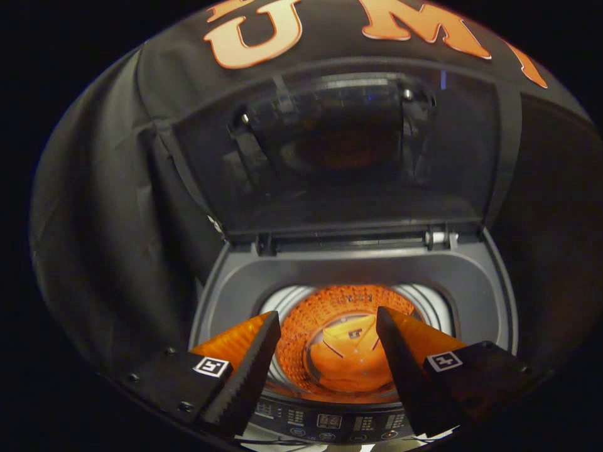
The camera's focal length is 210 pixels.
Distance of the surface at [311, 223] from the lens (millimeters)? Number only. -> 251
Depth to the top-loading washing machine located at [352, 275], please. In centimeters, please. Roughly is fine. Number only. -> 26
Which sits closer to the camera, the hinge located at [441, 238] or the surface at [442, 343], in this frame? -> surface at [442, 343]
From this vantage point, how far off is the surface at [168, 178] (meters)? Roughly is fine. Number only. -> 0.60
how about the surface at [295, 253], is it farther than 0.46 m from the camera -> no
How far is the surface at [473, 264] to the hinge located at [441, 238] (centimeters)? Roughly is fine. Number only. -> 6
